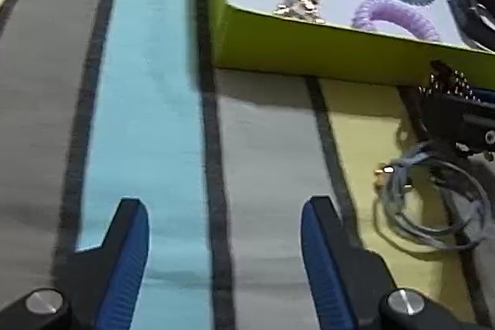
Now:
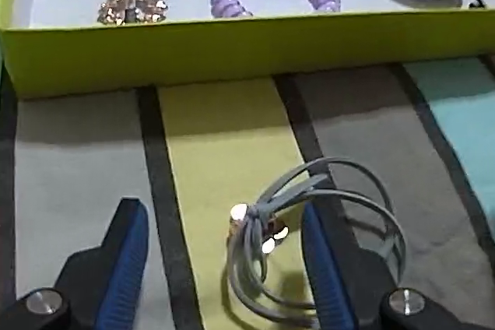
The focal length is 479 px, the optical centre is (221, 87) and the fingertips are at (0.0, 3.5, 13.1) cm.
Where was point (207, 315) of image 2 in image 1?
[363, 230]
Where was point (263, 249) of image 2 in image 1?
[403, 191]
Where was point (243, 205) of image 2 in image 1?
[389, 161]
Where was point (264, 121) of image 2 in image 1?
[392, 113]
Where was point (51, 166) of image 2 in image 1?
[247, 116]
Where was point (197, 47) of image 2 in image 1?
[357, 52]
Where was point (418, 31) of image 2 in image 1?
out of view
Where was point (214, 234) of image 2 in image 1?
[365, 181]
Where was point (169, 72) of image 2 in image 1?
[331, 67]
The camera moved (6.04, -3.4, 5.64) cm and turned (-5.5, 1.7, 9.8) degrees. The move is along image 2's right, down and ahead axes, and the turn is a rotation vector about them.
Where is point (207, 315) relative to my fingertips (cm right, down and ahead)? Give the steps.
Match in image 1: (363, 230)
Lens distortion: significant, but it mostly cancels in the depth
Corrected for the turn = (363, 230) rotated by (5.5, -1.7, -9.8) degrees = (363, 156)
Shift in y = 156 - 315 = -159 px
Pixels from centre = 156 - 87 = 69 px
Depth = (focal length * move down - pixels from centre * move ahead) / shift = (479 * (-3.4) - 69 * 5.64) / (-159) = (-1628.6 - 389.16) / (-159) = -2017.76 / (-159) = 12.7 cm
Right of the camera: about -0.4 cm
Down from the camera: about 6.6 cm
From the fingertips = (right, down, depth) - fingertips = (-0.4, 6.6, 12.7) - (0.0, 3.5, 13.1) = (-0.4, 3.1, -0.4) cm
If I closed now, would that point be between the fingertips? no
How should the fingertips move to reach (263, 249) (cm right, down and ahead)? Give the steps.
Match in image 1: (403, 191)
Lens distortion: significant, but it mostly cancels in the depth
Corrected for the turn = (403, 191) rotated by (5.5, -1.7, -9.8) degrees = (396, 113)
Shift in y = 113 - 249 = -136 px
Pixels from centre = 113 - 87 = 26 px
Depth = (focal length * move down - pixels from centre * move ahead) / shift = (479 * (-3.4) - 26 * 5.64) / (-136) = (-1628.6 - 146.64) / (-136) = -1775.24 / (-136) = 13.1 cm
Right of the camera: about 1.2 cm
Down from the camera: about 4.6 cm
From the fingertips = (right, down, depth) - fingertips = (1.2, 4.6, 13.1) - (0.0, 3.5, 13.1) = (1.2, 1.1, 0.0) cm
If I closed now, would that point be between the fingertips? maybe
